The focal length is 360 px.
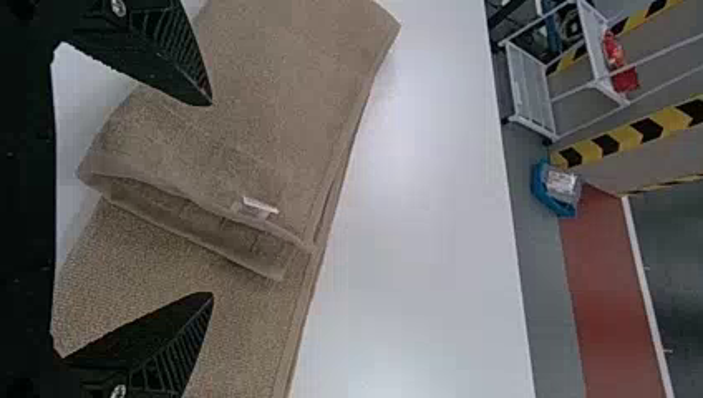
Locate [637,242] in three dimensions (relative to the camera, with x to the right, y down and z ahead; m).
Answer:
(1.980, 0.321, 2.516)

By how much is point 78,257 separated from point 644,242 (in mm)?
3258

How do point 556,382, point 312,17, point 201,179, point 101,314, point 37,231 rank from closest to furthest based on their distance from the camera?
point 37,231
point 101,314
point 201,179
point 312,17
point 556,382

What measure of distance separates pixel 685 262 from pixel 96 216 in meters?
3.881

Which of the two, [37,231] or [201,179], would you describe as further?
[201,179]

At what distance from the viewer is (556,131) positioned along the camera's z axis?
2.176 meters

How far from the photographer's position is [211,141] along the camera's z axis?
0.933 ft

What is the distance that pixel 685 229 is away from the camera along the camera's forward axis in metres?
3.071

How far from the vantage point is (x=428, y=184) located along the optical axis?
0.414 m

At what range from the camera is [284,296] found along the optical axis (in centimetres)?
28.3

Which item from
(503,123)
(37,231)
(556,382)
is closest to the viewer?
(37,231)

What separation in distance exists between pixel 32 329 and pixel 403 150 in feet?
1.166

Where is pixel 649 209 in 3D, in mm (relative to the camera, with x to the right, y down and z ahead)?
(2282, 96, 2784)

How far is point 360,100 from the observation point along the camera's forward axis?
0.368 metres

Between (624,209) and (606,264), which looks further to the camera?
(624,209)

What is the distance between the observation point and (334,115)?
0.354 metres

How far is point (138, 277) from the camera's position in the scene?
0.787 feet

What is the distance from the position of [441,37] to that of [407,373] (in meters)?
0.439

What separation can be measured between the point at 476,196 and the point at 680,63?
2.004 meters

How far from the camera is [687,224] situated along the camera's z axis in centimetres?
312.0

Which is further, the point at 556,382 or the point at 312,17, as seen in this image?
the point at 556,382

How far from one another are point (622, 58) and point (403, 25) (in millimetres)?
1905

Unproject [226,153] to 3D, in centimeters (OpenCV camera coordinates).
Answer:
(-10.5, -3.5, 28.8)
